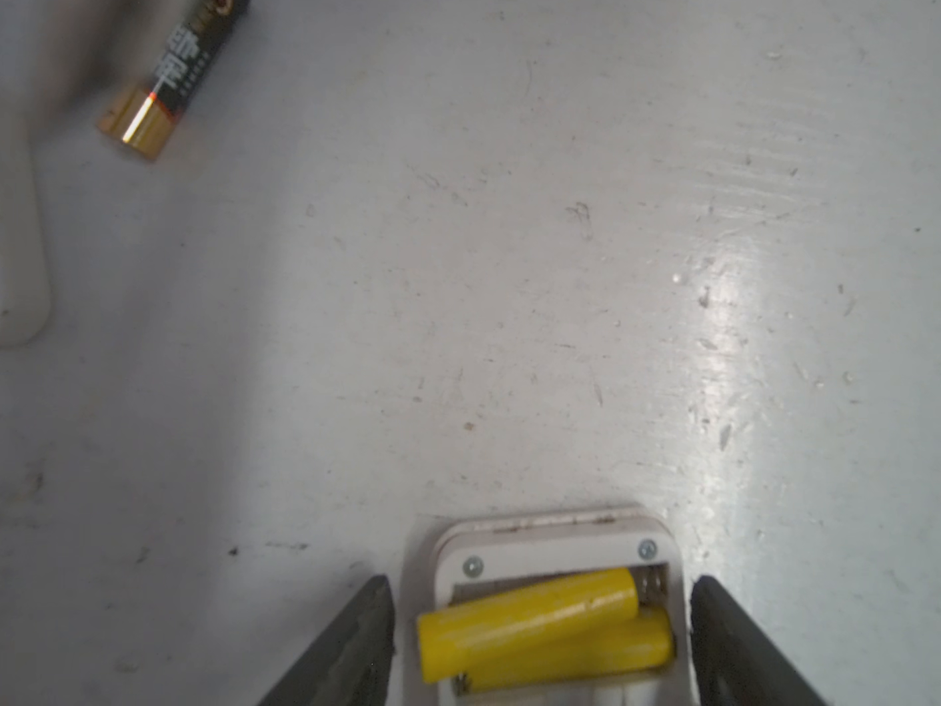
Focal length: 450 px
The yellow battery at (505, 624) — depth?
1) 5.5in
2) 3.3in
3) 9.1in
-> 2)
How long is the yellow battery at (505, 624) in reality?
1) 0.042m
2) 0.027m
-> 1)
